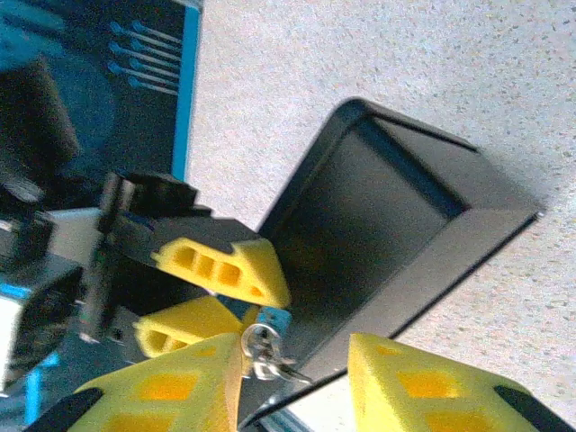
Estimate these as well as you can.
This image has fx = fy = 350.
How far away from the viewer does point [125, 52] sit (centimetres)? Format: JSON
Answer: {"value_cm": 69.9}
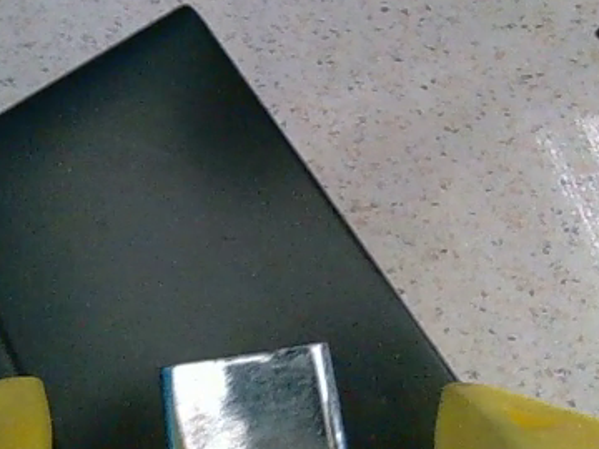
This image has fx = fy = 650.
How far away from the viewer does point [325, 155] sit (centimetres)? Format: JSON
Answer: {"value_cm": 31.7}
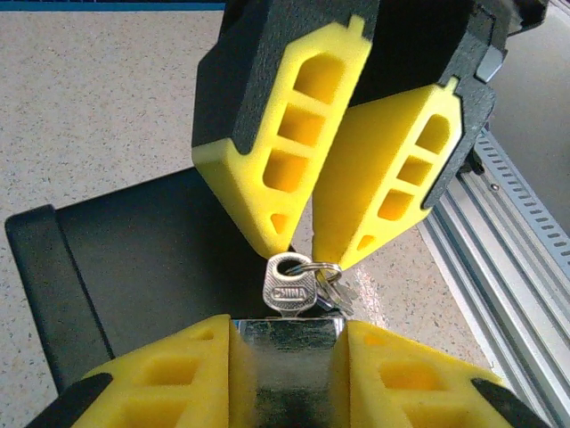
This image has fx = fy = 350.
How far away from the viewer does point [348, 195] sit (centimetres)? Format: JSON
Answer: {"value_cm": 11.2}
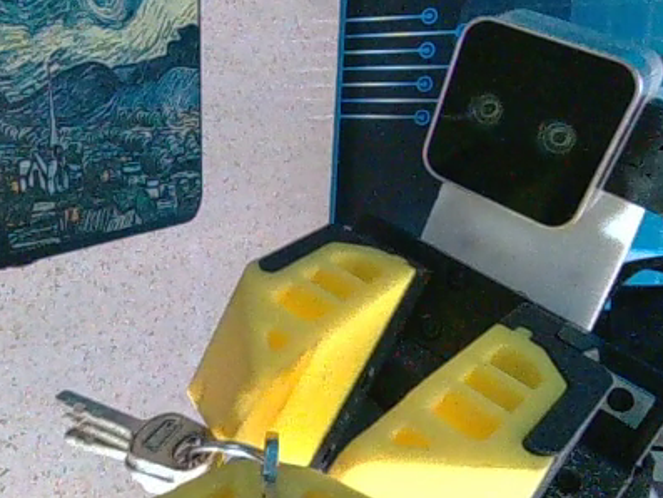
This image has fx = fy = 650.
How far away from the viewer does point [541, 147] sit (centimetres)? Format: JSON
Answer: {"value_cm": 16.4}
